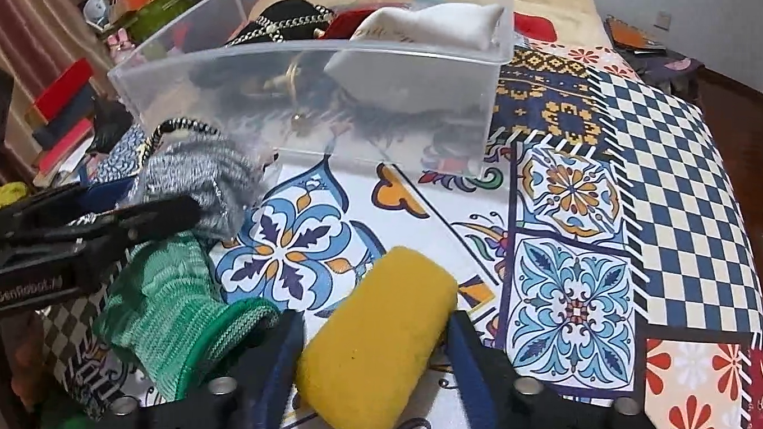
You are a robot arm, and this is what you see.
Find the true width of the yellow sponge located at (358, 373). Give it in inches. 1.3
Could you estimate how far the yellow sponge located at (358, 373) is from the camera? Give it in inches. 3.7
